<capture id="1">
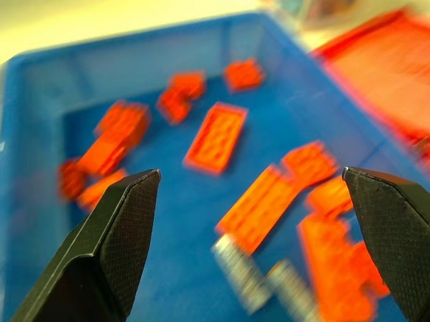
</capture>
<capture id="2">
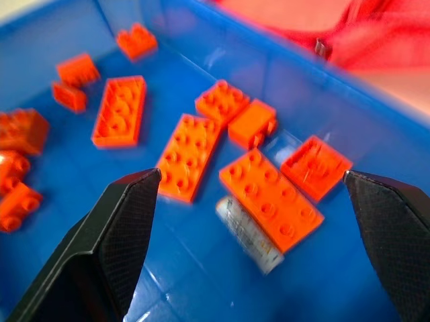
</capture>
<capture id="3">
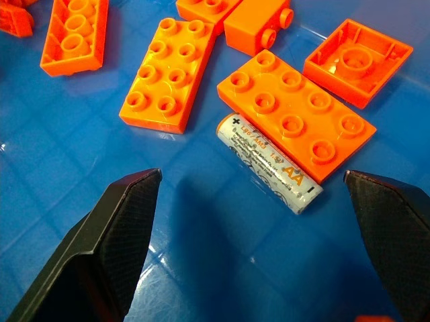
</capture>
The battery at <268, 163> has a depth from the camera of 10.2 cm.
